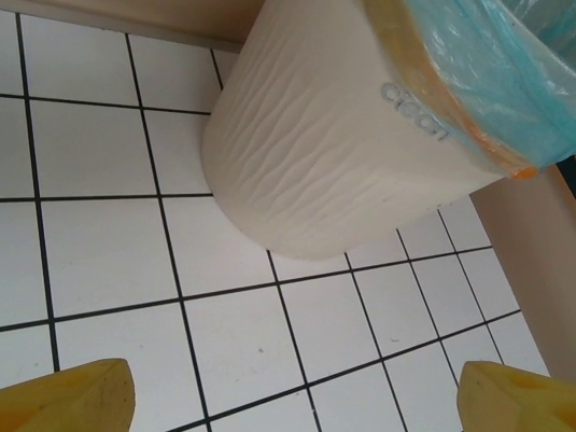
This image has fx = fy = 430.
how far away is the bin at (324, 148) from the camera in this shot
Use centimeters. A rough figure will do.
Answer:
That's 30 cm.
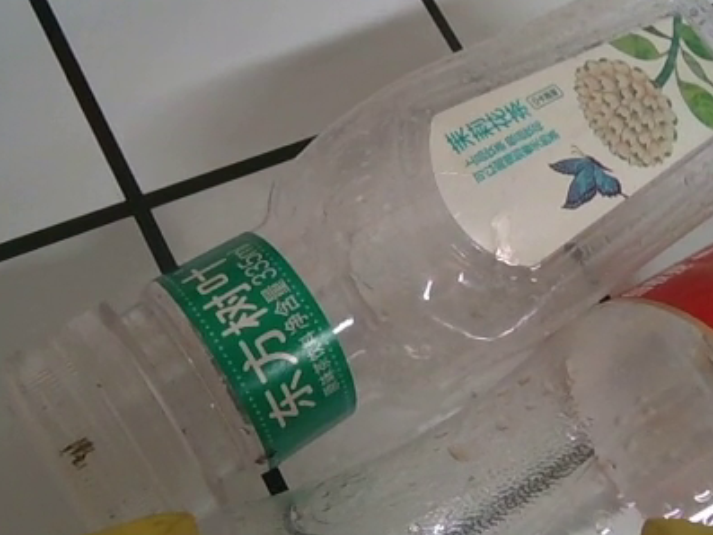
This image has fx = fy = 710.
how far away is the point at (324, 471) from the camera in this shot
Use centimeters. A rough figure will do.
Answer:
That's 16 cm.
